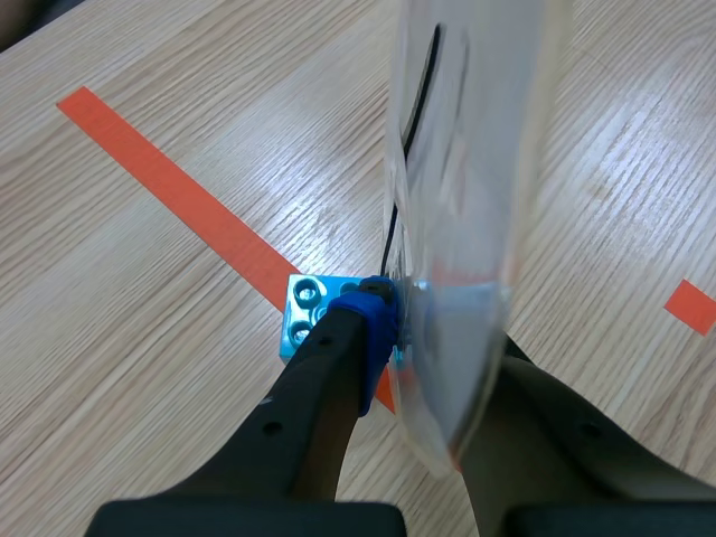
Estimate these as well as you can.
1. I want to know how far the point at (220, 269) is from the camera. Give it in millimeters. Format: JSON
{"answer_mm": 210}
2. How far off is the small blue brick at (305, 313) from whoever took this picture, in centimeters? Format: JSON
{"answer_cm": 18.4}
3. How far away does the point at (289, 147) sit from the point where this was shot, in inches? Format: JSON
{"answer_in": 9.3}
